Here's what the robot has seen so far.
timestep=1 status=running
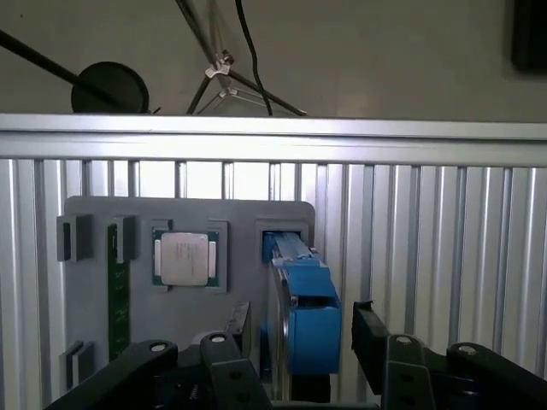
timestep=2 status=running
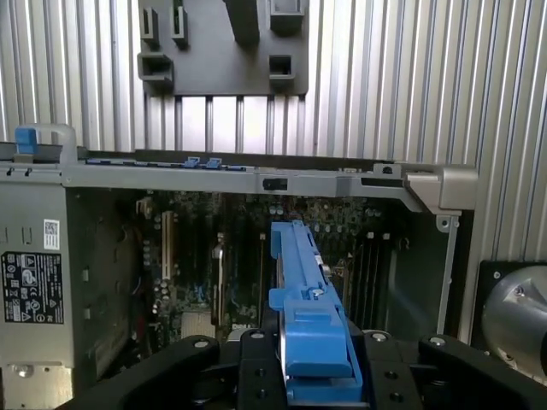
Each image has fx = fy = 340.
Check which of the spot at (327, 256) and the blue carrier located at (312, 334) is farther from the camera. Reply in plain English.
The spot at (327, 256) is the more distant one.
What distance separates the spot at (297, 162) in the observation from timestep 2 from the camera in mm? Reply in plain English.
Somewhere near 403 mm.
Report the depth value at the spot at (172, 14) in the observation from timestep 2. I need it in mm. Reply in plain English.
Depth: 387 mm.
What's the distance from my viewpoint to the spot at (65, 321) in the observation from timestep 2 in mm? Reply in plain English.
About 295 mm.
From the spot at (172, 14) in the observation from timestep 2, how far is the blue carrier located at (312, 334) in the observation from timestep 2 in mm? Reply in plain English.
My estimate is 407 mm.
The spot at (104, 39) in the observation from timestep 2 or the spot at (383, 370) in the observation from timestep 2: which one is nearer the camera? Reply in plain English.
The spot at (383, 370) in the observation from timestep 2 is in front.
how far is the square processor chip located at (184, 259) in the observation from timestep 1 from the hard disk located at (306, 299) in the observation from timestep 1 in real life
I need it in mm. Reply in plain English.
Roughly 152 mm.
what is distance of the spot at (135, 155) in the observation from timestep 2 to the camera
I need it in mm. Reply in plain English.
About 426 mm.
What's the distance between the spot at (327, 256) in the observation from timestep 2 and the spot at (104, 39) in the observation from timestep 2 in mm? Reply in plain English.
That's roughly 390 mm.
